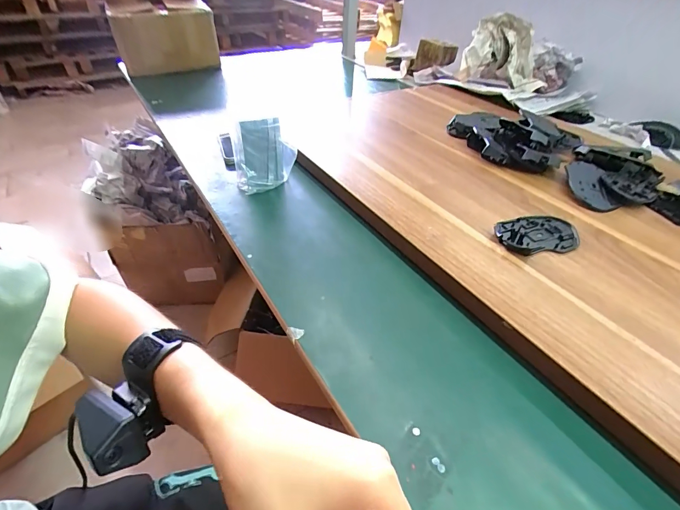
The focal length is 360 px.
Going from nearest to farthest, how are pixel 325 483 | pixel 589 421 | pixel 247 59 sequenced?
1. pixel 325 483
2. pixel 589 421
3. pixel 247 59

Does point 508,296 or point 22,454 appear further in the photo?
point 22,454

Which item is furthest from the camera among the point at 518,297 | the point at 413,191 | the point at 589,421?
the point at 413,191

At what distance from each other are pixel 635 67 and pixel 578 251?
0.940m

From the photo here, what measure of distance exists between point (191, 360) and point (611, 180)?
2.129 feet

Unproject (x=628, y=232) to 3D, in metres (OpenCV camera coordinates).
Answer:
(0.403, -0.032, 0.502)

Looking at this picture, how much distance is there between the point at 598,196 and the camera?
54.0cm

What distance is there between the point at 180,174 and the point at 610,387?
3.659ft

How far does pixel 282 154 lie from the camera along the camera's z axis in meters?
0.585

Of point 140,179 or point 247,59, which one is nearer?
point 140,179

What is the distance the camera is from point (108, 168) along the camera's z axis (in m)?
1.065

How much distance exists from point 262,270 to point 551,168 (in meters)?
0.511

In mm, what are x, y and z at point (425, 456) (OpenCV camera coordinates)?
(68, 160, 286)

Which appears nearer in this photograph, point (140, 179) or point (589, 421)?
point (589, 421)

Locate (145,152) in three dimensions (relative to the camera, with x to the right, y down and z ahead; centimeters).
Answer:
(-56.2, -29.5, 103.9)

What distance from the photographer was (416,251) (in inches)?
17.53

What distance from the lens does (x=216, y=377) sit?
0.241 meters

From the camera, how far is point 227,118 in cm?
75.6

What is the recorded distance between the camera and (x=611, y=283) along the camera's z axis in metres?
0.407

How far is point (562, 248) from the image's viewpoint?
45.2 cm

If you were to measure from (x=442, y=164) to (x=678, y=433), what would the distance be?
1.478ft

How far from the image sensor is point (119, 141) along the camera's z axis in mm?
1107

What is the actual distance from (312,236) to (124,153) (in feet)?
2.783
